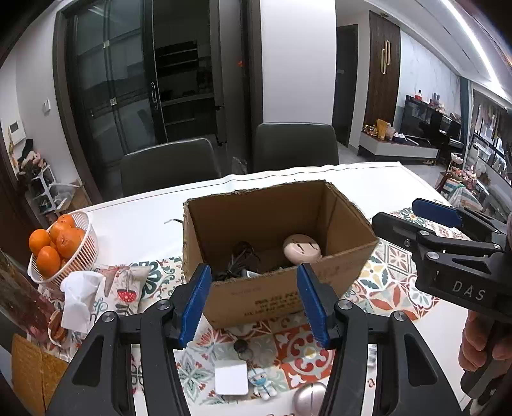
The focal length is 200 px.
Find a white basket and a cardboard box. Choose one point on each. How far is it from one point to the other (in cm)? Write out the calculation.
White basket: pixel (86, 253), depth ≈ 32.8 cm
Cardboard box: pixel (258, 217), depth ≈ 32.5 cm
Difference in the image plane ≈ 40.6 cm
Depth difference = 32.8 − 32.5 = 0.3 cm
Distance = √(difference in the image plane² + depth difference²) = √(40.6² + 0.3²) = 40.6 cm
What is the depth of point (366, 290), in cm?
30.7
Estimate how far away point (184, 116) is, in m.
2.745
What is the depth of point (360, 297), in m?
0.298
